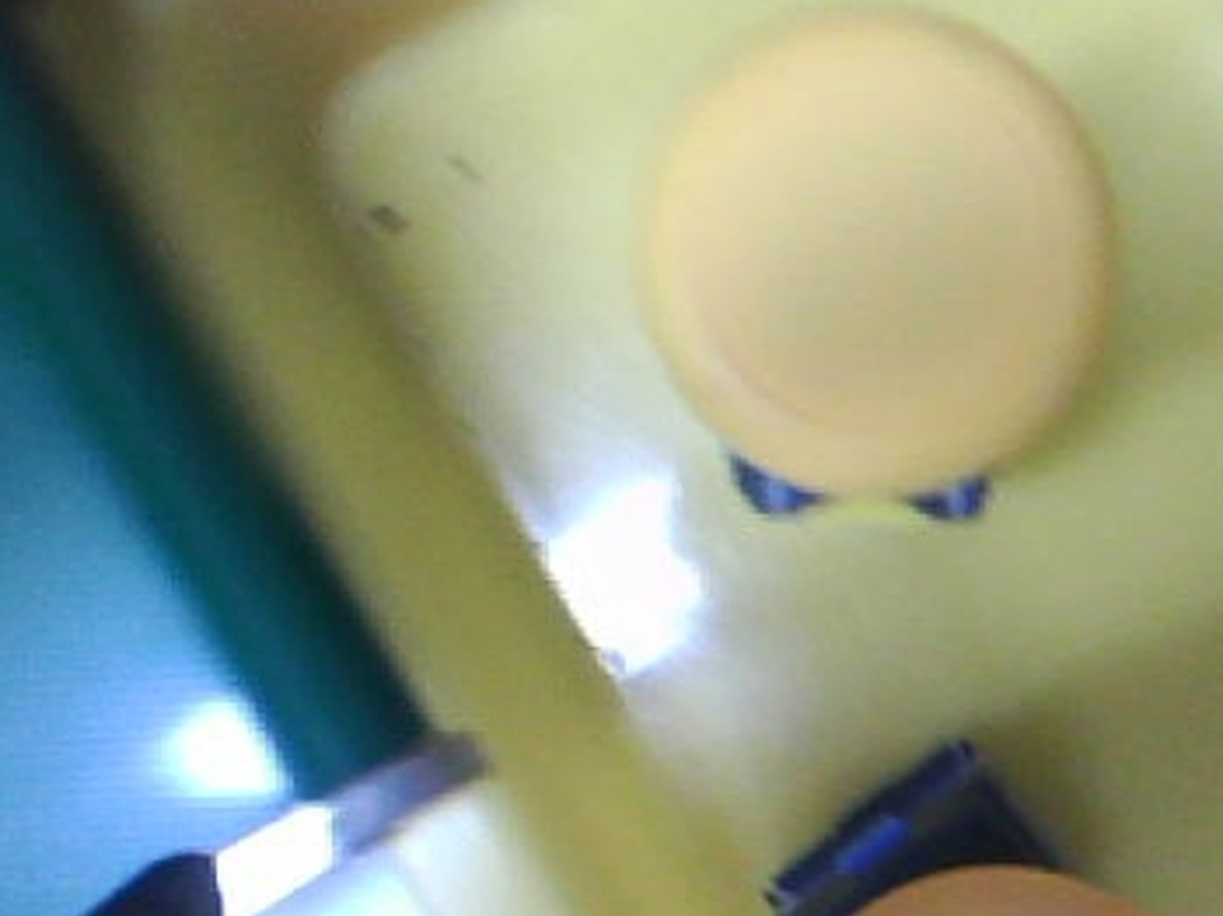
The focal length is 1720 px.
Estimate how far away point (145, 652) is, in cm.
14.6
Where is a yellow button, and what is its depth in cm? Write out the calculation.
Pixel: (882, 204)
Edges: (877, 8), (877, 494)
Size in pixels = 494 - 8 = 486 px
Actual size ≈ 3.8 cm
Depth = focal length * actual size / size in pixels = 1720 * 3.8 / 486 = 13.4 cm
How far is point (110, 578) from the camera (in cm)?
14.6
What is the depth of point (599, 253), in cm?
21.3
